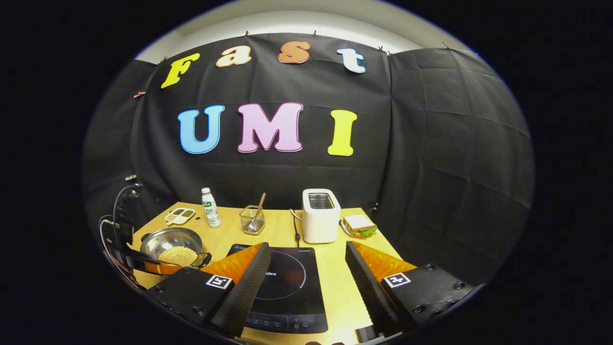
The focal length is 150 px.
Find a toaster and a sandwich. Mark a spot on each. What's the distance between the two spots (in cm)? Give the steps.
Toaster: at (321, 215), depth ~ 50.2 cm
Sandwich: at (359, 224), depth ~ 58.6 cm
Difference across the image ~ 18.7 cm
Depth difference = 58.6 - 50.2 = 8.4 cm
Straight-line distance = sqrt(difference across the image**2 + depth difference**2) = sqrt(18.7**2 + 8.4**2) = 20.5 cm
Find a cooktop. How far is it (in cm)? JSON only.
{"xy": [287, 287], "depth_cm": 30.3}
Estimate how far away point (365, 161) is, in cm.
101.0
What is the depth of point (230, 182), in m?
0.903
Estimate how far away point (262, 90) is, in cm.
77.1
